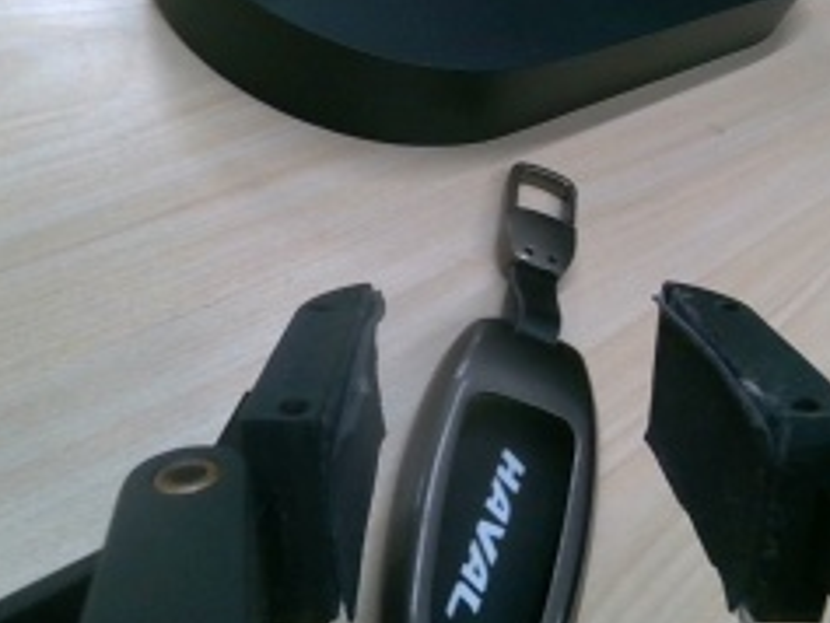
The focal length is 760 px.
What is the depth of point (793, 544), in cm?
7.4
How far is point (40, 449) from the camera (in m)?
0.147
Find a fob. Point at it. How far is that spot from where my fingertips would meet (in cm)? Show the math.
Where the fingertips would meet: pixel (509, 348), depth ≈ 11.4 cm
Fob: pixel (516, 341), depth ≈ 17.3 cm
Ahead = object depth - fingertip depth = 17.3 - 11.4 = 5.9 cm
Right of the fingertips ≈ 0.7 cm
Down from the fingertips ≈ 0.2 cm
Distance = √(ahead² + right² + down²) = √(5.9² + 0.7² + 0.2²) = 5.9 cm
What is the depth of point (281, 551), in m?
0.077
